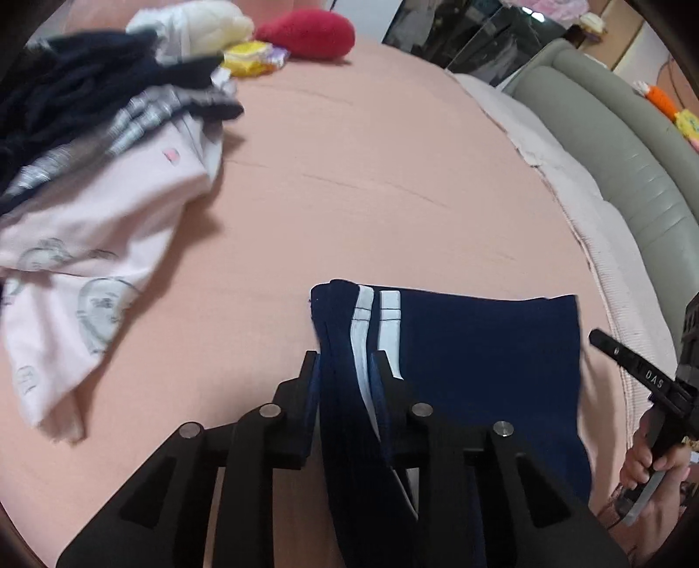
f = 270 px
Query: what depth is point [192, 219] at
Measure in cm. Tell me briefly.
Result: From the lens, point [192, 219] is about 16.4 centimeters away.
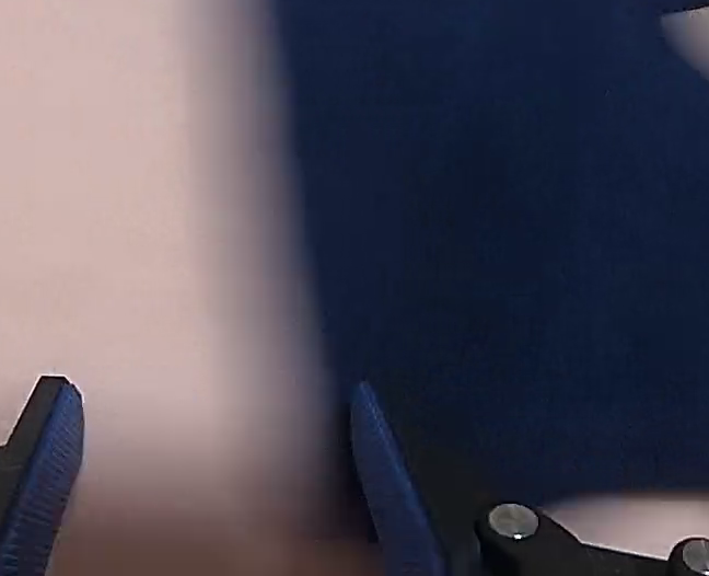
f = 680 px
Query: what depth is point [143, 112] at
Measure in cm. Tell me briefly.
Result: From the lens, point [143, 112] is about 15.2 centimeters away.
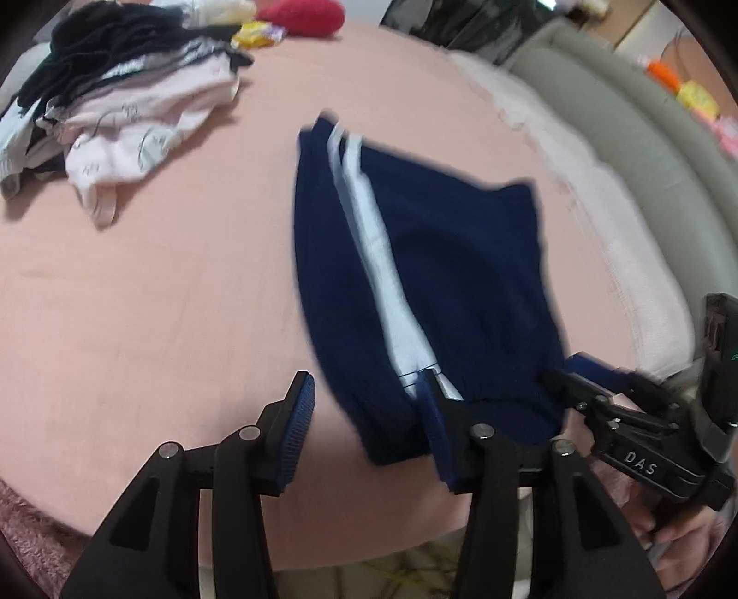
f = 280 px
Query: what depth is point [522, 337] at
Measure in cm. Tell me briefly.
Result: From the lens, point [522, 337] is about 18.6 centimeters away.
